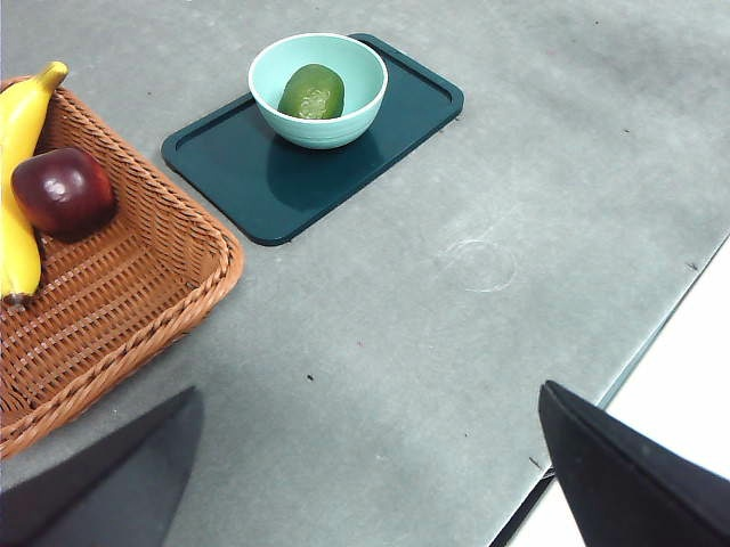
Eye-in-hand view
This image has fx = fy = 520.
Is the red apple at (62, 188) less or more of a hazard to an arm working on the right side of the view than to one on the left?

less

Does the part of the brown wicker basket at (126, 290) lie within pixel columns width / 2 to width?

no

